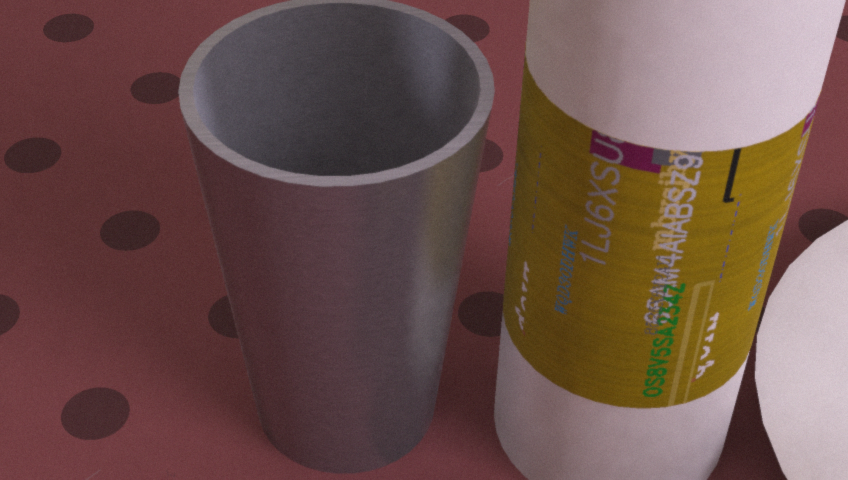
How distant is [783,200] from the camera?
28.0 centimetres

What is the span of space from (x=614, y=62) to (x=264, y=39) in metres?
0.094

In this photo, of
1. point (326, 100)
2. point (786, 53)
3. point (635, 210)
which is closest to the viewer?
point (786, 53)

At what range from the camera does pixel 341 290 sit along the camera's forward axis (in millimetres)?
288

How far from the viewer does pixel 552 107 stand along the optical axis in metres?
0.267

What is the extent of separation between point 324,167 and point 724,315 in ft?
0.344

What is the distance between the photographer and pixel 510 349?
0.325 m

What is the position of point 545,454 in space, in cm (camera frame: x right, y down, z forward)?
(2.9, 5.2, 33.1)

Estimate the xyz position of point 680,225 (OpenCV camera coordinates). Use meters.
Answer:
(0.051, -0.003, 0.270)

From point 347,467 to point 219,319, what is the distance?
0.065 meters

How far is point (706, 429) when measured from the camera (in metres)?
0.323

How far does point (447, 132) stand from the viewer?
1.032 feet

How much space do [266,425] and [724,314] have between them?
0.120 metres

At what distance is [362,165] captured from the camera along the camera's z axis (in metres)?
0.337

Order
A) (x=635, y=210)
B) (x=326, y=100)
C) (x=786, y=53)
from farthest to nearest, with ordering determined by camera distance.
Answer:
(x=326, y=100)
(x=635, y=210)
(x=786, y=53)

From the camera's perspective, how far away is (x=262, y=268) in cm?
28.9

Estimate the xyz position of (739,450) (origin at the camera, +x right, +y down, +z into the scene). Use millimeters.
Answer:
(81, 54, 351)

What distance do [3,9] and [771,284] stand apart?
0.284 m

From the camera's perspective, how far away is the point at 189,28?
0.482 meters

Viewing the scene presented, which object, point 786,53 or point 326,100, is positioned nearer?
point 786,53
